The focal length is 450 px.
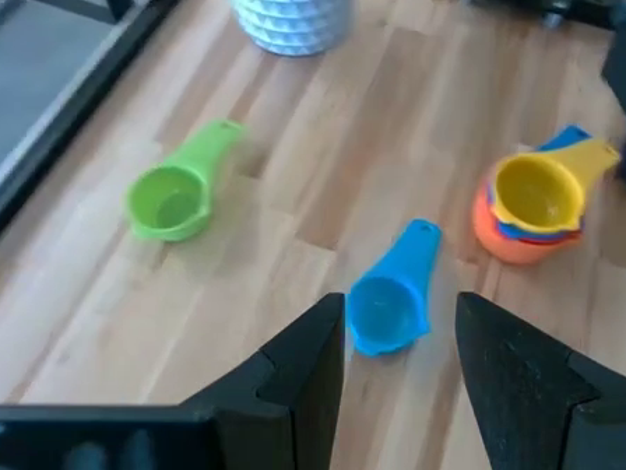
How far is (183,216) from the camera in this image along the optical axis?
420 mm

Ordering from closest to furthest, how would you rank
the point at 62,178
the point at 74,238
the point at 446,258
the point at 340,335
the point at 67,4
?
the point at 340,335, the point at 446,258, the point at 74,238, the point at 62,178, the point at 67,4

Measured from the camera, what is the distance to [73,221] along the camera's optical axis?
0.428m

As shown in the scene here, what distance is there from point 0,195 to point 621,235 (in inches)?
22.10

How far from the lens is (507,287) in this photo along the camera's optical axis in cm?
37.5

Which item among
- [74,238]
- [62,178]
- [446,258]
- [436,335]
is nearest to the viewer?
[436,335]

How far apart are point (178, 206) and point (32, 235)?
5.00 inches

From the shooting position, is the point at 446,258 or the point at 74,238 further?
the point at 74,238

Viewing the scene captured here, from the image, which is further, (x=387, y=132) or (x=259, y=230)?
(x=387, y=132)

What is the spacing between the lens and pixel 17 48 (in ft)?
5.916

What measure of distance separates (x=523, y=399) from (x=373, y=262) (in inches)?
12.80

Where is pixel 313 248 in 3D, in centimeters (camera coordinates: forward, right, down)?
(40.3, 0.2, 1.2)

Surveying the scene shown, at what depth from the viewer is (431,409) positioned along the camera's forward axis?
339 mm

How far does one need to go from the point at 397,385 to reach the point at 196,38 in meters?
0.424

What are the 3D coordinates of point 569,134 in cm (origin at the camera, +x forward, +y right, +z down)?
(38.0, 22.9, -9.0)

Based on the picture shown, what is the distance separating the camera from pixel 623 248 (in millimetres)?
382

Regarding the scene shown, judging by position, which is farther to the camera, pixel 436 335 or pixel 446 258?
pixel 446 258

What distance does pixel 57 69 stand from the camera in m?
1.747

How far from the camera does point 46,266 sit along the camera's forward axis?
16.18 inches

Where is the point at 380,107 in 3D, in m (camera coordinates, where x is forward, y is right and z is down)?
(0.466, 0.071, -0.133)

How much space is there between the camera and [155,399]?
358 mm

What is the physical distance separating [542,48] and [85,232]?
514mm

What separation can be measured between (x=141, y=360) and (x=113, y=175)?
179mm
